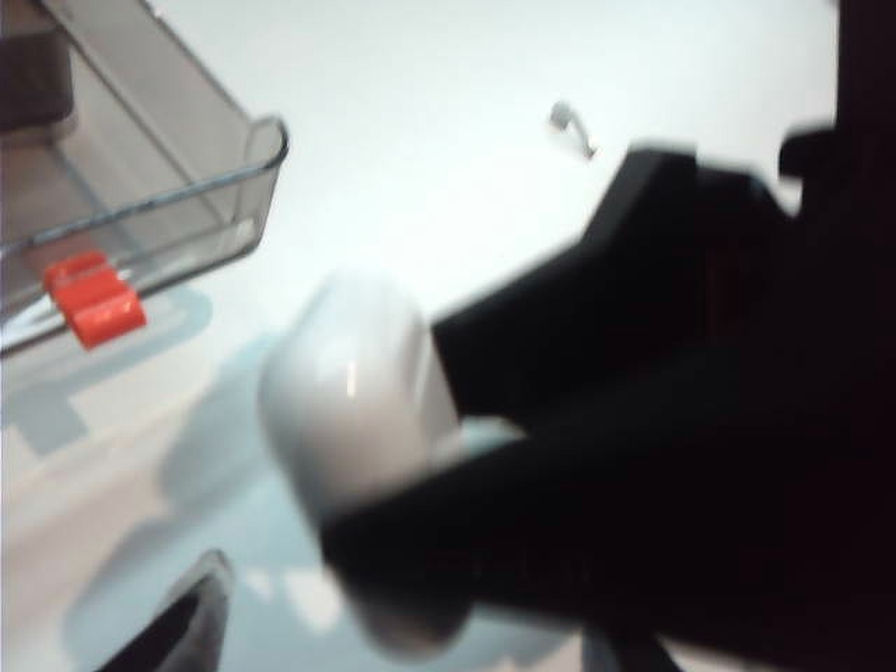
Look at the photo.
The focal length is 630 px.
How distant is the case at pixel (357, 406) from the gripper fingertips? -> 3.4 centimeters.
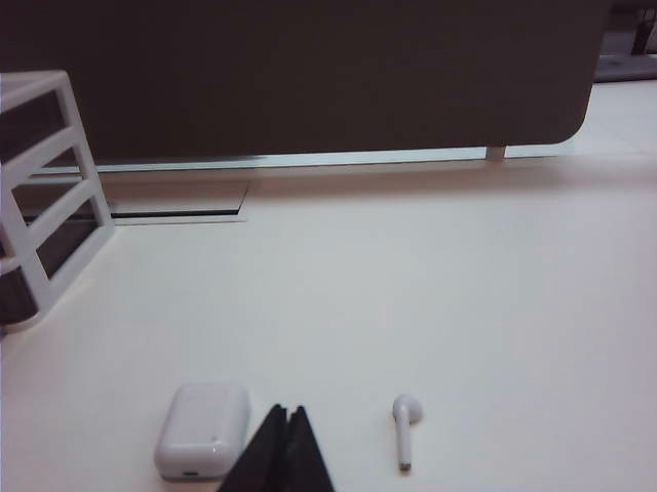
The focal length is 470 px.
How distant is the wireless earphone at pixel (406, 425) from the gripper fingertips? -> 18.4 centimeters.
